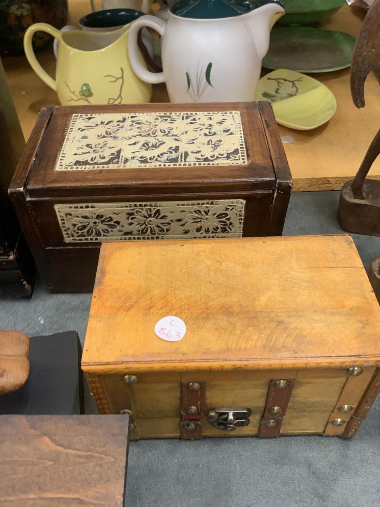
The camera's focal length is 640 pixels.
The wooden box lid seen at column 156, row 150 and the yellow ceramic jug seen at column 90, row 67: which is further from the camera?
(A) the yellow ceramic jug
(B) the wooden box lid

A

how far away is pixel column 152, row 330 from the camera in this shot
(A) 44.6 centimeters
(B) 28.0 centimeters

A

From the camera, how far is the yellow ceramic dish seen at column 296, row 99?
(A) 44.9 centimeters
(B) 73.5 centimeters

B

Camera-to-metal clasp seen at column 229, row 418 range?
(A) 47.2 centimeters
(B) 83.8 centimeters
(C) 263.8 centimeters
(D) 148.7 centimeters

A

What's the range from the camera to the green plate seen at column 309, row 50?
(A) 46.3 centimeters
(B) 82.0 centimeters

B

